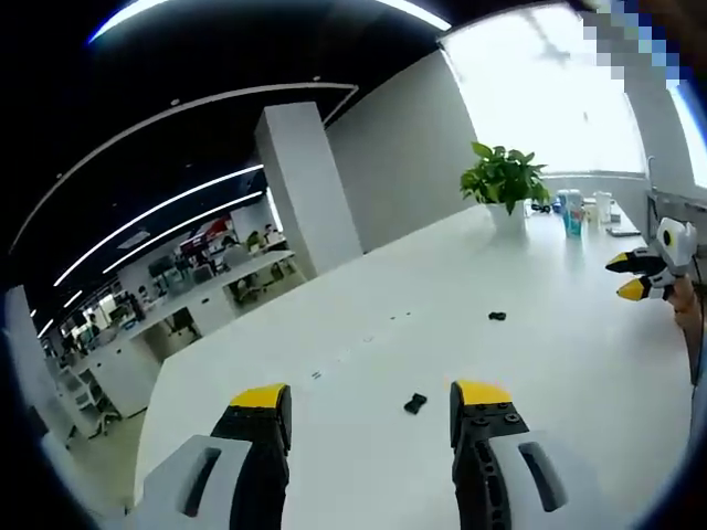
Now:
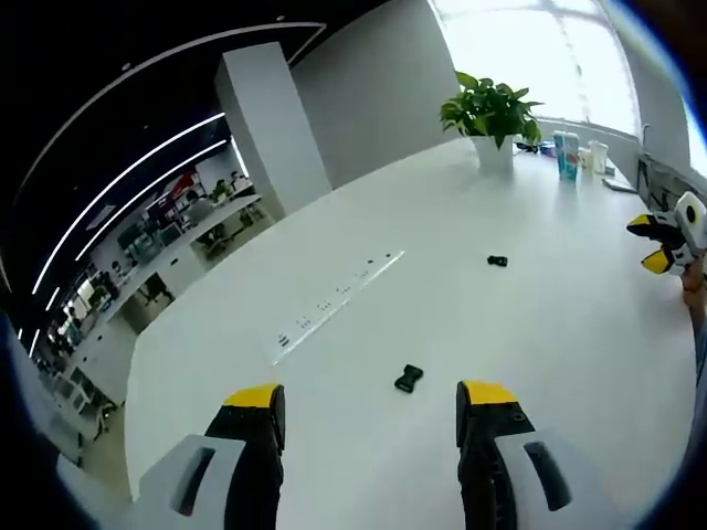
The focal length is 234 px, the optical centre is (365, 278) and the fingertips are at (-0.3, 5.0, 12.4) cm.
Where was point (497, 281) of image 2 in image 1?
[499, 331]
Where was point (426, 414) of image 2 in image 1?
[427, 431]
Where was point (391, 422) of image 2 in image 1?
[397, 437]
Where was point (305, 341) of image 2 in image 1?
[327, 377]
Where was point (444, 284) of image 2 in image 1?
[451, 335]
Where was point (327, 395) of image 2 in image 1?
[343, 417]
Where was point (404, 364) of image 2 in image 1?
[413, 393]
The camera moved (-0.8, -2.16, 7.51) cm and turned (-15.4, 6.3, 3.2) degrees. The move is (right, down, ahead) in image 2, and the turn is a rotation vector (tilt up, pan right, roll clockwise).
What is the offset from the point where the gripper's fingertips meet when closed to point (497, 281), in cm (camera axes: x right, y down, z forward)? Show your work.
In image 1: (499, 331)
Lens distortion: large, but it mostly cancels out here
Without the rotation = (499, 331) rotated by (15.4, -6.3, -3.2) degrees = (465, 260)
Shift in x = 465 - 497 = -32 px
Pixels from centre = 465 - 365 = 100 px
Depth = (focal length · move right - pixels from centre · move ahead) / shift = (234 · (-0.8) - 100 · 7.51) / (-32) = (-187.2 - 751) / (-32) = -938.2 / (-32) = 29.3 cm
Right of the camera ≈ 18.7 cm
Down from the camera ≈ 0.4 cm
From the fingertips = (right, down, depth) - fingertips = (18.7, 0.4, 29.3) - (-0.3, 5.0, 12.4) = (19.0, -4.6, 16.9) cm
Between the fingers? no
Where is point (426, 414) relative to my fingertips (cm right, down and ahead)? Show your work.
In image 1: (427, 431)
Lens distortion: too large to triangulate
Depth ≈ 19.0 cm
Right of the camera ≈ 5.9 cm
Down from the camera ≈ 12.9 cm
From the fingertips = (right, down, depth) - fingertips = (5.9, 12.9, 19.0) - (-0.3, 5.0, 12.4) = (6.2, 7.9, 6.6) cm
Between the fingers? no
